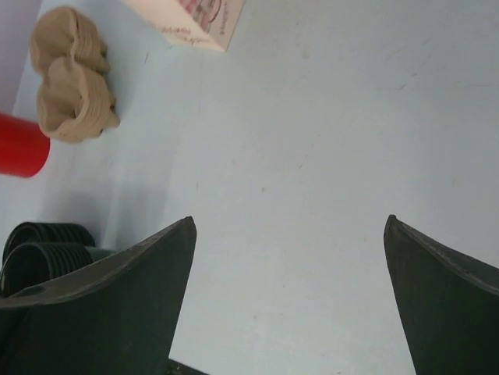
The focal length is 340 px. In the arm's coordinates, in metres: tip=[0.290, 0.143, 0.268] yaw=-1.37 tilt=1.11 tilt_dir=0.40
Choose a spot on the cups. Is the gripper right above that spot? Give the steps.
Cups: at (40, 251)
Spot straight below the gripper: (371, 240)
Offset right in the picture ~ -0.348 m
Offset up in the picture ~ -0.014 m
Picture right, in the arm's axes = (cos(yaw), sin(yaw)) = (cos(-1.37), sin(-1.37)) = (0.199, -0.980)
Picture up, in the arm's axes = (-sin(yaw), cos(yaw)) = (0.980, 0.199)
Move = offset right * picture right + offset up * picture up = -0.348 * (0.199, -0.980) + (-0.014) * (0.980, 0.199) = (-0.083, 0.338) m
Goal = tip + move = (0.290, 0.143) + (-0.083, 0.338) = (0.207, 0.481) m
Length of the move = sqrt((-0.083)**2 + 0.338**2) = 0.348 m
Lined up (within 0.02 m)? 0.348 >= 0.02, so no
